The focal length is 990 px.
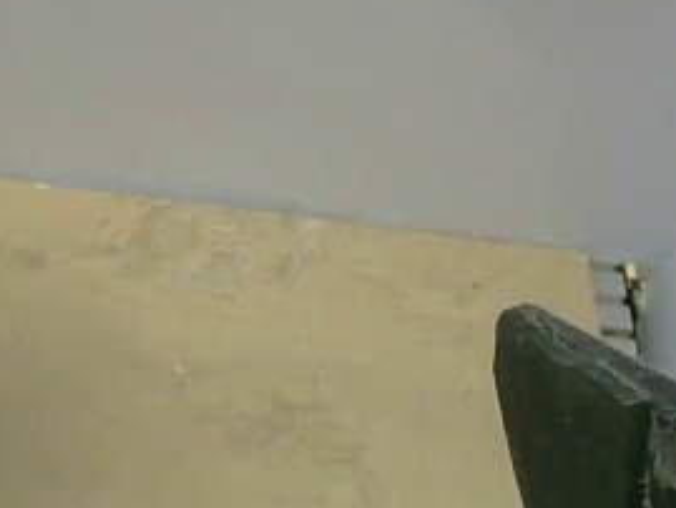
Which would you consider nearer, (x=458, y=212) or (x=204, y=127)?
(x=204, y=127)

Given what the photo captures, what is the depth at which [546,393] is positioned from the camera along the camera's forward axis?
0.13m

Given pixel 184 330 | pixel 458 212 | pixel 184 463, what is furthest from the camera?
pixel 458 212

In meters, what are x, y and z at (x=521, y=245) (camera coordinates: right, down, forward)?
(0.134, -0.007, 0.760)

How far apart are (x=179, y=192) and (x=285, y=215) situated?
81 mm

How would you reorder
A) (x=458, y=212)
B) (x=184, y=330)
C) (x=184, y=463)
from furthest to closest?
(x=458, y=212)
(x=184, y=330)
(x=184, y=463)

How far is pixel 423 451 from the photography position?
636mm

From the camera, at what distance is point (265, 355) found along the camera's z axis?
2.167 ft

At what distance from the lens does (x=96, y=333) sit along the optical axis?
0.65 m

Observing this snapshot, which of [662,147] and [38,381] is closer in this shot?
[38,381]

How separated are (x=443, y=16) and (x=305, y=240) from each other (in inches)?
7.87

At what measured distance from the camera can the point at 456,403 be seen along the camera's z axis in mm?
662

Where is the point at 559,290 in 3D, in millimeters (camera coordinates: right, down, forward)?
(156, 26, 737)

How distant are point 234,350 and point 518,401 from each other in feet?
1.72

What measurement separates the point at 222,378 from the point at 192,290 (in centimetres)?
7.3

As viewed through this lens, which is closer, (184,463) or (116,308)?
(184,463)

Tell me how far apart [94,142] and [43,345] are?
0.15m

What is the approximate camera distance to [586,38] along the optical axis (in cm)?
62.0

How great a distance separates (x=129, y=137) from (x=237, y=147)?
0.08 metres

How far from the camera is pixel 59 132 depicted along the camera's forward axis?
2.243 feet

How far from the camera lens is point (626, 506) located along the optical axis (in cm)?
11.0

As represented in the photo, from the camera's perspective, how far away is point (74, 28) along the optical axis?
0.62m

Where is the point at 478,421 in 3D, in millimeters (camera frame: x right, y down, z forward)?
(89, 107, 657)
